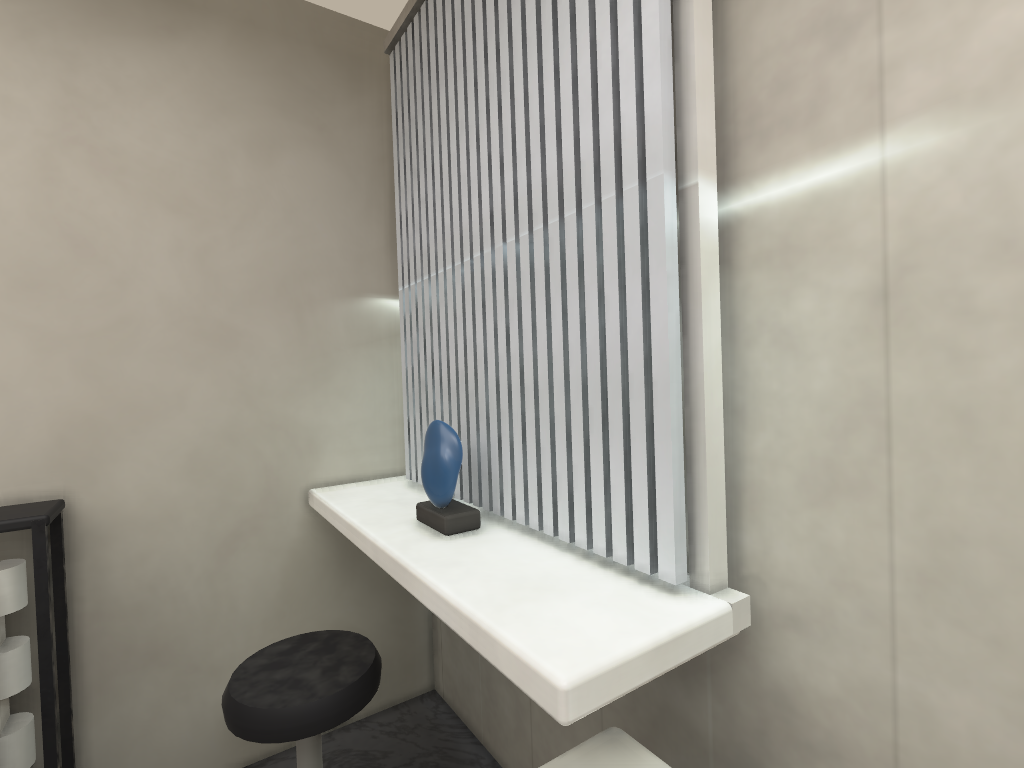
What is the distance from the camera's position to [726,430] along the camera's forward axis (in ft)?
3.00

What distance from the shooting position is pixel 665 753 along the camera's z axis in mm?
1061

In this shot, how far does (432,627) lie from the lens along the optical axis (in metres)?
2.04

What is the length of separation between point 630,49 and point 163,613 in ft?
6.30

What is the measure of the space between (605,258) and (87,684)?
6.019 feet

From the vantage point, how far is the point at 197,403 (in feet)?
5.23

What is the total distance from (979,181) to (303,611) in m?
2.02

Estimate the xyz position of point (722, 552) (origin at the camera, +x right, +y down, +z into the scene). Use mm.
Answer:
(358, 287, 860)

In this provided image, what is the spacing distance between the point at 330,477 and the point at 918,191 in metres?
1.76

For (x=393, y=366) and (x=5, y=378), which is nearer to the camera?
(x=5, y=378)

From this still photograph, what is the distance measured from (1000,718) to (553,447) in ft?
2.48

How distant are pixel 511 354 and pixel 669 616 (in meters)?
0.66

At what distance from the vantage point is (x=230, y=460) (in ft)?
5.40

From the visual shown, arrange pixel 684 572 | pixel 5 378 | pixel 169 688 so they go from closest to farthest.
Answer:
pixel 684 572 → pixel 5 378 → pixel 169 688

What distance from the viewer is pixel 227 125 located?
5.395 ft

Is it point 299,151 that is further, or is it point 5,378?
point 299,151

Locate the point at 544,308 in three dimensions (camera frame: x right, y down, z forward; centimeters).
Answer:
(7.1, -16.4, 110.1)

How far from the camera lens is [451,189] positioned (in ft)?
4.77

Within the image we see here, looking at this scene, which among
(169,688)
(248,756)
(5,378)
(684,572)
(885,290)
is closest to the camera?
(885,290)

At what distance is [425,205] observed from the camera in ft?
5.20

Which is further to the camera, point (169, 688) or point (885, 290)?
point (169, 688)

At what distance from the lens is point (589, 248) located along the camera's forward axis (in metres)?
0.98

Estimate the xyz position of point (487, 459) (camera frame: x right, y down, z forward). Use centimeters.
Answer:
(-6.4, 19.9, 132.9)
